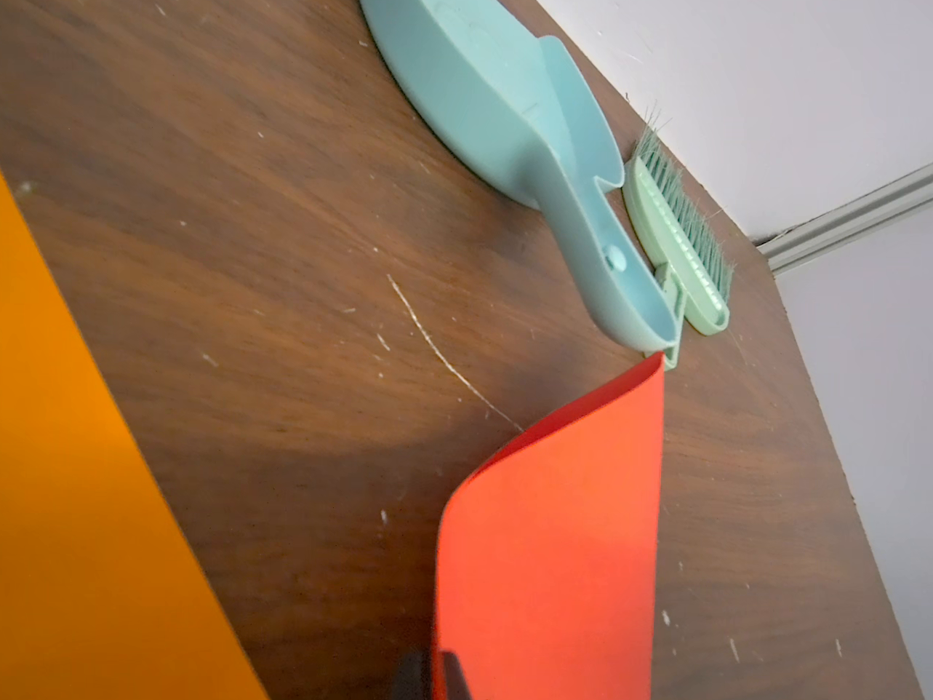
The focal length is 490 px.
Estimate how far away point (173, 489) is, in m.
0.09
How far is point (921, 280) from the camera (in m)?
0.50
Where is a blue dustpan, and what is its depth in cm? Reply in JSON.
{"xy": [496, 87], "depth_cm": 15.5}
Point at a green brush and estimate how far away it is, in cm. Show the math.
Position in the image: (680, 245)
Edges: (634, 152), (721, 329)
Size in pixels = √((721 - 634)² + (329 - 152)²) = 197 px
Real size ≈ 12.2 cm
Distance = focal length × real size / size in pixels = 490 × 12.2 / 197 = 30.3 cm
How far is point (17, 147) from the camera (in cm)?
8.7
